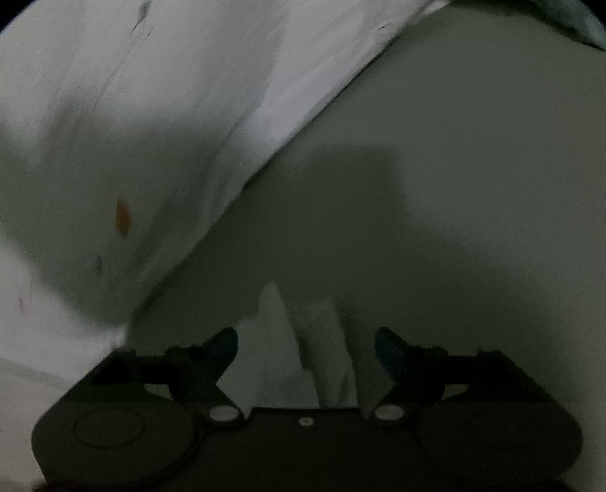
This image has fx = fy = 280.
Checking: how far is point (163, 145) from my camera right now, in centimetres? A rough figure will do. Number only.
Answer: 29
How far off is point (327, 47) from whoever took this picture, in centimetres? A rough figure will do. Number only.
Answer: 25
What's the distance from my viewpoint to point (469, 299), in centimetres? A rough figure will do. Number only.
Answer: 13
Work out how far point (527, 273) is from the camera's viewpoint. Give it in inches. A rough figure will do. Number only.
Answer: 5
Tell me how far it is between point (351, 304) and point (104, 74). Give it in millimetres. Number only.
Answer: 344
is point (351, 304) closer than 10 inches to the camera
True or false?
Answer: true
